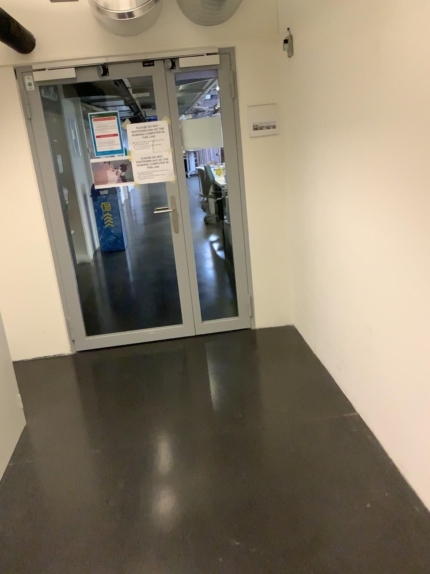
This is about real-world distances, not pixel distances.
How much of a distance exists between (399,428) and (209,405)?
1.17 metres

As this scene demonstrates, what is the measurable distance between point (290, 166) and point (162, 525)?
2.46 metres

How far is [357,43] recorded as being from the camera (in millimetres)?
2122

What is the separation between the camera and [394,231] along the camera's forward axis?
201 cm

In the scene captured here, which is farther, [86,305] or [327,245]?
[86,305]

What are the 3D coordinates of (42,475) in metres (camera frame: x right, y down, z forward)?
(-0.86, 0.94, 2.47)

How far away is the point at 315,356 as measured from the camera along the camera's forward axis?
3.42 meters

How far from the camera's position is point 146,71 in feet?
11.1

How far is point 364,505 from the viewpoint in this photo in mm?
2093

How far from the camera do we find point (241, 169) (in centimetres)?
366

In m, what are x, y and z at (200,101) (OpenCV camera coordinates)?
(-0.11, -1.36, 3.60)

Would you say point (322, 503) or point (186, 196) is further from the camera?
point (186, 196)

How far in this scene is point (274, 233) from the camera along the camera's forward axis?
3.82 metres

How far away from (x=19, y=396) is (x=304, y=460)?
1.91 m

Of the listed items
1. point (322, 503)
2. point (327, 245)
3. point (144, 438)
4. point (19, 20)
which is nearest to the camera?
point (322, 503)

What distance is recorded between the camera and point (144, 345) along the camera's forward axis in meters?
3.94

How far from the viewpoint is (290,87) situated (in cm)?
324

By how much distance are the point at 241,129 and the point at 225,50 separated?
54 cm

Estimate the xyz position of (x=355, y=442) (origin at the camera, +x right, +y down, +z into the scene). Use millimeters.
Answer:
(709, 786, 2509)

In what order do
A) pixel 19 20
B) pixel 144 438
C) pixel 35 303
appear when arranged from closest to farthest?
1. pixel 144 438
2. pixel 19 20
3. pixel 35 303

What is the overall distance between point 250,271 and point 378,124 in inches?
78.0

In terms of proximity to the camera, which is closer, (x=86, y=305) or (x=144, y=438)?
(x=144, y=438)

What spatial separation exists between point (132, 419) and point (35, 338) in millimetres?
1373
